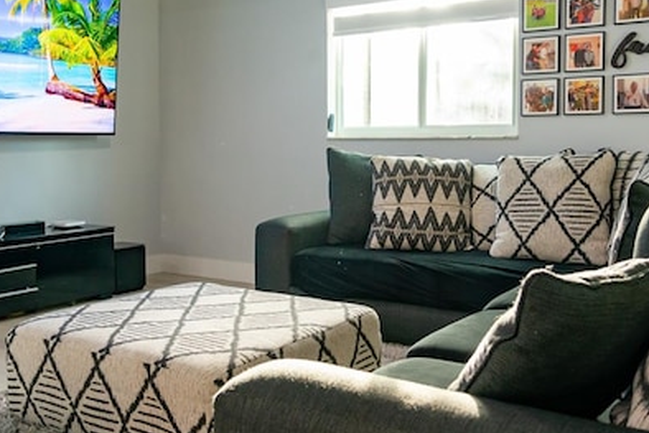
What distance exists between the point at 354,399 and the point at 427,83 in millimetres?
3734

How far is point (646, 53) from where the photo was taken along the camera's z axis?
12.1 feet

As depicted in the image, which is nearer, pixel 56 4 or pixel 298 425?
pixel 298 425

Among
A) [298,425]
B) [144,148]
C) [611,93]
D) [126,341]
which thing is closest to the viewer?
[298,425]

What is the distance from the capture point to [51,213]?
474 centimetres

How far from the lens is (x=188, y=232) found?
17.9 feet

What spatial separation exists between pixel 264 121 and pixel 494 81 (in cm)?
165

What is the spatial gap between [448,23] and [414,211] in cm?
142

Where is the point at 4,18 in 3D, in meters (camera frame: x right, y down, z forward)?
(-1.89, -1.17, 4.04)

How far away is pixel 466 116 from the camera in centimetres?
440

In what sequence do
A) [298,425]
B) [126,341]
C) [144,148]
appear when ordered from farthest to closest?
1. [144,148]
2. [126,341]
3. [298,425]

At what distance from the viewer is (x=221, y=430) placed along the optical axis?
111 centimetres

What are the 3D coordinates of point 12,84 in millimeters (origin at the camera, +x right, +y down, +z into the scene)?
(-1891, -797, 4164)

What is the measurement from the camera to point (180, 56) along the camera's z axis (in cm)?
538

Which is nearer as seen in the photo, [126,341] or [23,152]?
[126,341]

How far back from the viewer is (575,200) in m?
3.24

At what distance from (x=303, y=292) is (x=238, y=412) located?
98.3 inches

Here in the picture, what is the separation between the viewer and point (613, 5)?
12.3 ft

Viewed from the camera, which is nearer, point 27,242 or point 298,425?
point 298,425

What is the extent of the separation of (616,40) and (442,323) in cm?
185

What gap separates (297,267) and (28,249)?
1.68 m

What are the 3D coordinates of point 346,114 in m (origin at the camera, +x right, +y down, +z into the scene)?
(0.15, -0.71, 4.83)

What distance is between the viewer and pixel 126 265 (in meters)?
4.74
